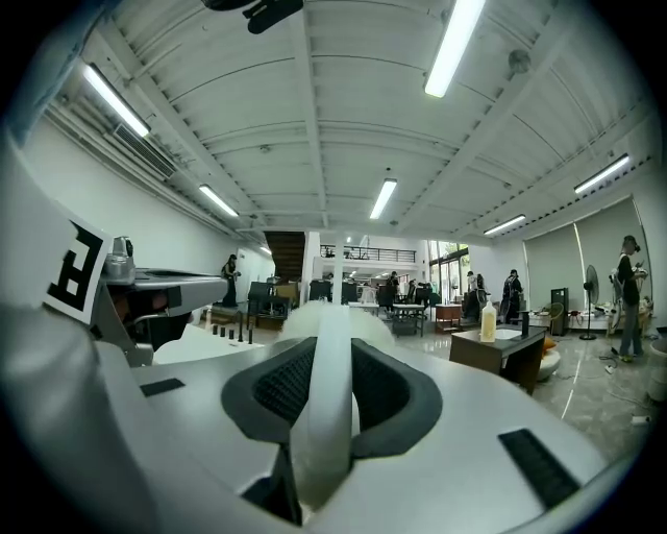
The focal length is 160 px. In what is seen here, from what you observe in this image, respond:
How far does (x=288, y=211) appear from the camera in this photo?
3306 mm

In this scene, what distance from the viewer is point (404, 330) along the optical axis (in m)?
3.71

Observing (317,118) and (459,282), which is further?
(459,282)

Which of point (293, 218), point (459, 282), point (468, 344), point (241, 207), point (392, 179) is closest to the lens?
point (468, 344)

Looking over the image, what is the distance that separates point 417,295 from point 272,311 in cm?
403.8

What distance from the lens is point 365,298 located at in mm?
3922

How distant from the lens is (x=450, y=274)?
526.3 centimetres

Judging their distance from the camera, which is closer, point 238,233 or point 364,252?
point 238,233

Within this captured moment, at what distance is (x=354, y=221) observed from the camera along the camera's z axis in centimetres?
417.3

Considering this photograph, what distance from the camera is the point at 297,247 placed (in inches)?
200.81

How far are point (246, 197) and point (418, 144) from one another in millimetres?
3316

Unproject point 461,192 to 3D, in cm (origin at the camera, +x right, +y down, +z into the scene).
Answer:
(233.8, -126.0, 232.4)

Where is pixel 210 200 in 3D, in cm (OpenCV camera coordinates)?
(-304.6, -144.6, 309.2)

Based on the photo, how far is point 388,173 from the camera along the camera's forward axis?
7.376 feet

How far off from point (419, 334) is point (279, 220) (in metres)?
4.89

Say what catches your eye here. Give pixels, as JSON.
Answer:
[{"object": "handle", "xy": [324, 406]}]

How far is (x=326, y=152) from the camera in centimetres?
193.5

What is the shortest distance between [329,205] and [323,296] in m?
2.26
